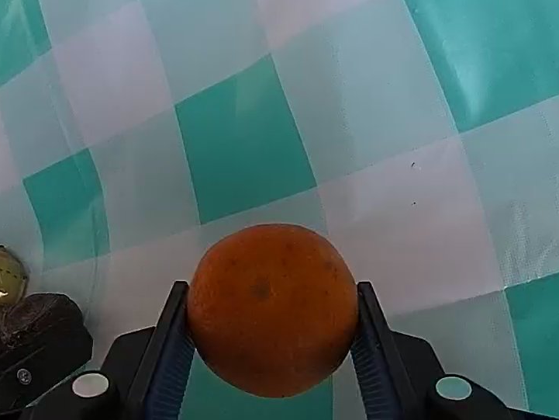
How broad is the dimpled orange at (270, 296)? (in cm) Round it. approx. 4 centimeters
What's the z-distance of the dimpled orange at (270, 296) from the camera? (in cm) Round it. approx. 10 centimeters
